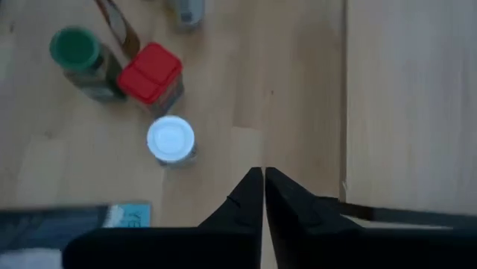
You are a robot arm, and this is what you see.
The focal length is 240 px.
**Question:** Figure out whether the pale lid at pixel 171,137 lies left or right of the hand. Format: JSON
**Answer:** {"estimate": "left"}

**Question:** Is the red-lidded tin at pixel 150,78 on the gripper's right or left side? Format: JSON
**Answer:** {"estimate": "left"}

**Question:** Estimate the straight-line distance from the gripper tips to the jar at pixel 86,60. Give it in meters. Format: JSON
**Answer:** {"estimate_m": 0.222}

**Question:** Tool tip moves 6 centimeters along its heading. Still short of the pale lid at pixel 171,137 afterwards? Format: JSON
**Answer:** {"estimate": true}

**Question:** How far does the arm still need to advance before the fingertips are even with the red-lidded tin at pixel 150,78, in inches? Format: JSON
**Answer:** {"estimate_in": 6.8}

